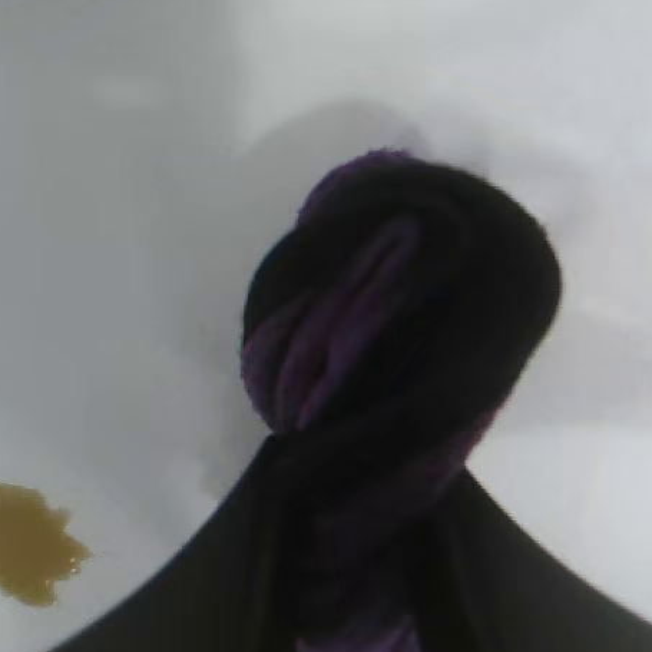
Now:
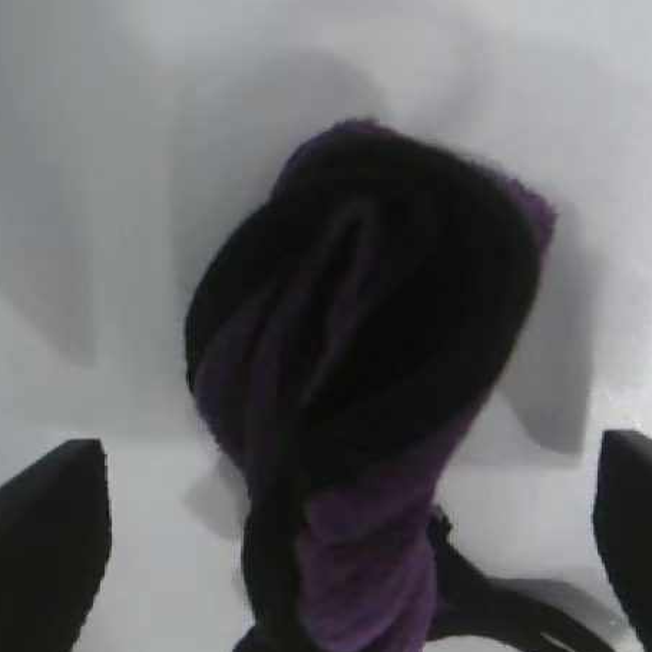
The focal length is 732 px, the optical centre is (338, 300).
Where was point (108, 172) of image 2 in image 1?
out of view
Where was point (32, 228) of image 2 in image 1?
out of view
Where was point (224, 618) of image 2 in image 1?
out of view
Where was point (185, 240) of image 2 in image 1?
out of view
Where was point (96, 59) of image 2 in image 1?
out of view
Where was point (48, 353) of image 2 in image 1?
out of view
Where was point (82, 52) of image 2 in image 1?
out of view
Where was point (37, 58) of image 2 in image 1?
out of view
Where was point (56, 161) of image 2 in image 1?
out of view
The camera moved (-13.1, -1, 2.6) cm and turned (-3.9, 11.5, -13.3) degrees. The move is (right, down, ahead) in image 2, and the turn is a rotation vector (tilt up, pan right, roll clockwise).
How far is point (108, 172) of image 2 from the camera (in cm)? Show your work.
Same point in image 1: out of view, so can't triangulate
Estimated depth ≈ 13.3 cm
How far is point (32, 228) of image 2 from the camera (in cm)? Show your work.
Same point in image 1: out of view, so can't triangulate
Estimated depth ≈ 13.9 cm
